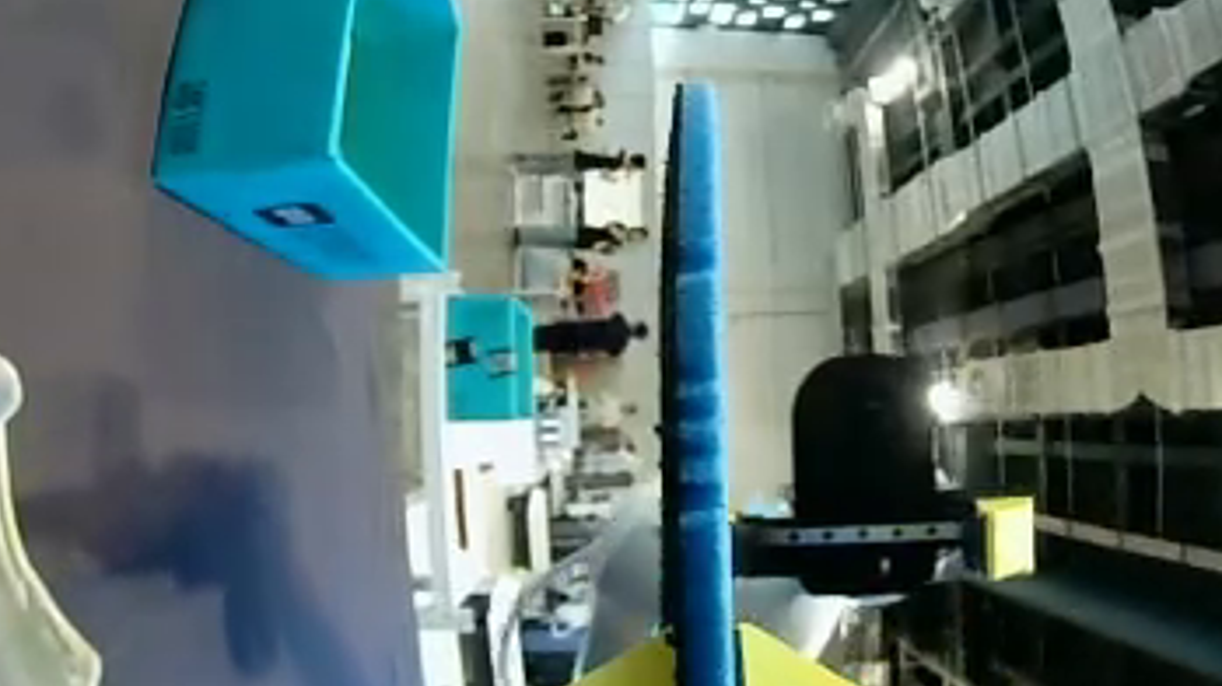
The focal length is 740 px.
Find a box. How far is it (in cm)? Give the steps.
Location: (491, 390)
Edge pixels: (488, 294), (493, 416)
Size in the image = √((493 − 488)² + (416 − 294)²) = 122 px
Real size ≈ 27.3 cm
Distance from the camera = focal length × real size ÷ size in the image = 740 × 27.3 ÷ 122 = 165.6 cm
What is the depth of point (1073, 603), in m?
5.119
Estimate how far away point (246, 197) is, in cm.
42.9
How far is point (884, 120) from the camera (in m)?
7.906
